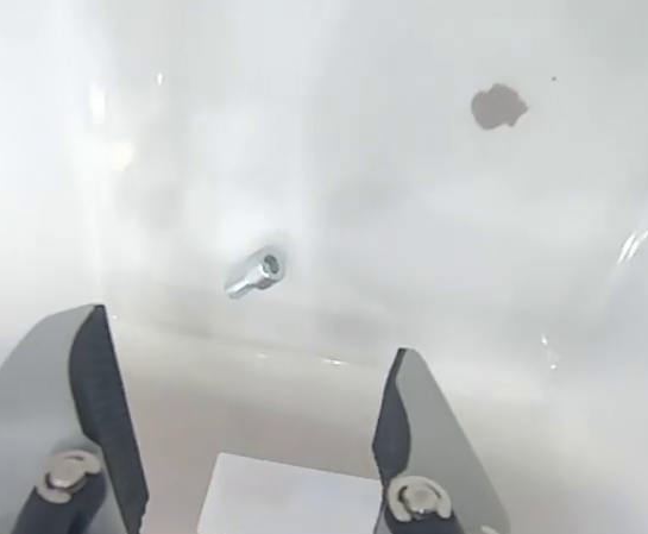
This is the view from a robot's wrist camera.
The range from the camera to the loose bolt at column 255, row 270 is 19.5 centimetres.
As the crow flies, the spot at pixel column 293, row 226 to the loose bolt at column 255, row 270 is 2.0 centimetres.
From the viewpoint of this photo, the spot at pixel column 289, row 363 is 21.2 centimetres away.
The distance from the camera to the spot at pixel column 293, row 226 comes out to 18.9 centimetres.
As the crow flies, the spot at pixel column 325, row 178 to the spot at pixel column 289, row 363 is 7.0 centimetres.
